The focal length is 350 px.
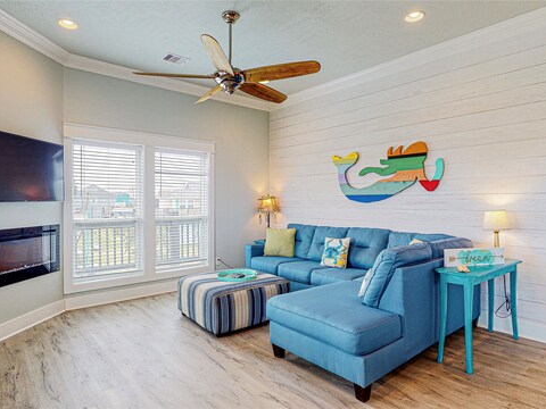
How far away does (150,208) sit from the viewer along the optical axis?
15.6 ft

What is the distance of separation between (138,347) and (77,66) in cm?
332

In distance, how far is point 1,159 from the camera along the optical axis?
3.20 metres

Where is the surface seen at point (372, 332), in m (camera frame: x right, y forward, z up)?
(0.65, 2.27, -0.84)

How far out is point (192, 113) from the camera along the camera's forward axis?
516 centimetres

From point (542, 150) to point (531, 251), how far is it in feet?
3.09

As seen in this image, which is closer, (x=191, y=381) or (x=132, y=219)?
(x=191, y=381)

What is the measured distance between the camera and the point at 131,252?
15.3ft

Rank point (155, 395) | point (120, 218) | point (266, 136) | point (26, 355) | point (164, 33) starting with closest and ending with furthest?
1. point (155, 395)
2. point (26, 355)
3. point (164, 33)
4. point (120, 218)
5. point (266, 136)

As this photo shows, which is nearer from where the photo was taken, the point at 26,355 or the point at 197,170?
the point at 26,355

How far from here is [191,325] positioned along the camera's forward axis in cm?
363

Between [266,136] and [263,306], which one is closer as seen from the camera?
[263,306]

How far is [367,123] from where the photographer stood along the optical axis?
463 cm

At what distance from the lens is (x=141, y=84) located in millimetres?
4661

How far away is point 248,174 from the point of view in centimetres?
588

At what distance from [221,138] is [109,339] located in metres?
3.31

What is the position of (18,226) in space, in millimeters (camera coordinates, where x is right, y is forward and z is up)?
(-2564, 3477, -224)

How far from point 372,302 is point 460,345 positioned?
1193mm

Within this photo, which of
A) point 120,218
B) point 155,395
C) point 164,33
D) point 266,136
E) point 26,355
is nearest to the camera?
point 155,395

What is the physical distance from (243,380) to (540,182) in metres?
3.14

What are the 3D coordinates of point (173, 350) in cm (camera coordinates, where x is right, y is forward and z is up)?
(-87, 304, -129)

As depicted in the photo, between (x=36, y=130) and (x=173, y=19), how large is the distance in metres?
1.89

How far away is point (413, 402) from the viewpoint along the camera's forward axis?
7.33 ft
